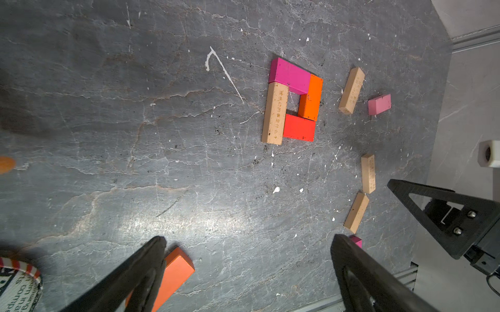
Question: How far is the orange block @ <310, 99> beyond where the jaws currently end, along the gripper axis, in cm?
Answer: 20 cm.

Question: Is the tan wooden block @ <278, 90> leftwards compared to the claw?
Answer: No.

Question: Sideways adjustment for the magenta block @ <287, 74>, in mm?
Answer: Right 50 mm.

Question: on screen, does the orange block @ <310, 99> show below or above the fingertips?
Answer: Above.

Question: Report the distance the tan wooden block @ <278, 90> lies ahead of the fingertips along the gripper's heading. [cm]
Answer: 17 cm.

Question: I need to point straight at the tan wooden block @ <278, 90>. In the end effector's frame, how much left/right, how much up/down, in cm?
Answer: Right 4 cm; up 5 cm.

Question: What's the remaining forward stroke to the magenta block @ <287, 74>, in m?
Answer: 0.19 m.

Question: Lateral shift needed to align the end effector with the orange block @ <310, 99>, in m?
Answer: Right 0.09 m.

